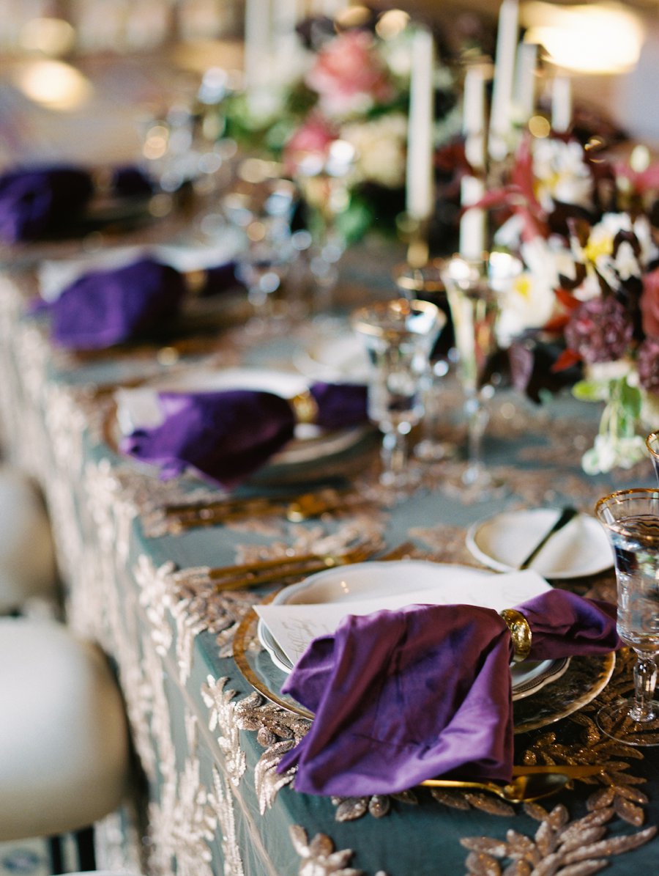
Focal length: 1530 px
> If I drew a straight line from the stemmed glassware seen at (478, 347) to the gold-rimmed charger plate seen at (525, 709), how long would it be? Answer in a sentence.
I get 1.6 ft.
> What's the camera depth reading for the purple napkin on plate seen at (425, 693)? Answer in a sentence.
The depth is 3.7 ft.
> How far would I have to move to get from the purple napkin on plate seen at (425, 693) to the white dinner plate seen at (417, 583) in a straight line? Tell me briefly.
Somewhere around 0.8 ft.
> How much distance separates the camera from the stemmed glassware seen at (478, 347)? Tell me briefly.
Somewhere near 5.1 ft.
